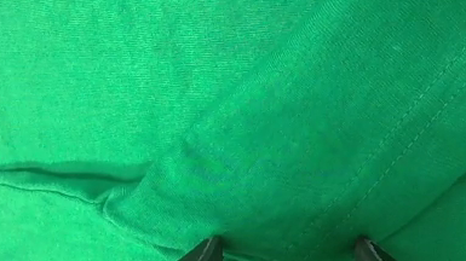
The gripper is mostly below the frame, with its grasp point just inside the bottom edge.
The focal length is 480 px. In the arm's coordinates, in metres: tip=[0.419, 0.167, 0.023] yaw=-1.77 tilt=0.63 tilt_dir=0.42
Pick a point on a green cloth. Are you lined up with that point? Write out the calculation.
Green cloth: pixel (138, 77)
Spot straight below the gripper: (293, 244)
Gap right in the picture ~ -0.056 m
Gap up in the picture ~ 0.050 m
Picture right, in the arm's axes = (cos(yaw), sin(yaw)) = (cos(-1.77), sin(-1.77)) = (-0.198, -0.980)
Picture up, in the arm's axes = (-sin(yaw), cos(yaw)) = (0.980, -0.198)
Move = gap right * picture right + gap up * picture up = -0.056 * (-0.198, -0.980) + 0.050 * (0.980, -0.198) = (0.060, 0.045) m
Goal = tip + move = (0.419, 0.167) + (0.060, 0.045) = (0.479, 0.212) m
Length of the move = sqrt(0.060**2 + 0.045**2) = 0.075 m
Lined up (within 0.02 m)? 0.075 >= 0.02, so no
